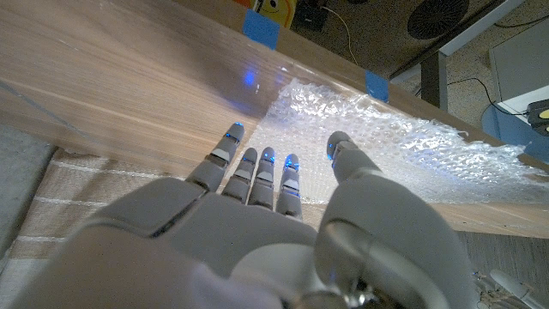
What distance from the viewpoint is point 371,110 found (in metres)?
0.171

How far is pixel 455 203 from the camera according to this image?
15.64 inches

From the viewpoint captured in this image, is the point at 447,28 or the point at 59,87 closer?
the point at 59,87

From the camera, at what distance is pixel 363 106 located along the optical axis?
0.170 metres

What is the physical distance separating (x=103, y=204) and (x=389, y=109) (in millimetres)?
879

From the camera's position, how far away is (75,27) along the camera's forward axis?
0.147m

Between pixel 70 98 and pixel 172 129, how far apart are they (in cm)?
13.1

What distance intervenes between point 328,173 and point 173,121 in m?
0.278

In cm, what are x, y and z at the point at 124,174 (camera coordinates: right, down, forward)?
(-56.0, 4.5, 69.8)

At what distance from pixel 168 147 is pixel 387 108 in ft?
1.348

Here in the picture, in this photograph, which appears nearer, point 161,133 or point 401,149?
point 401,149

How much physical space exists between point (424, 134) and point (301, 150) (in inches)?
5.77

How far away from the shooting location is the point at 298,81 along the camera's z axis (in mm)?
156

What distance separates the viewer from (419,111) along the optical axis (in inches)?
7.05

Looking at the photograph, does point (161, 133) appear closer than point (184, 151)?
Yes

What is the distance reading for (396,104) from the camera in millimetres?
172

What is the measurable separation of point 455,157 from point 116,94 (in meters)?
0.408

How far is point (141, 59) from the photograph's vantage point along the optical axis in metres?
0.168

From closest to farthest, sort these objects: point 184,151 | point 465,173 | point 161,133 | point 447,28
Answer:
point 465,173
point 161,133
point 184,151
point 447,28

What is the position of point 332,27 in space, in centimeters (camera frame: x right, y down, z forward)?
(25.8, -58.0, 89.8)

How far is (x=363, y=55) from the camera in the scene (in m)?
0.992

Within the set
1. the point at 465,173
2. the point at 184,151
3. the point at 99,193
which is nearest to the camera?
the point at 465,173

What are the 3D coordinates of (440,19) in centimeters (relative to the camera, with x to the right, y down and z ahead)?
(66.9, -53.9, 78.3)
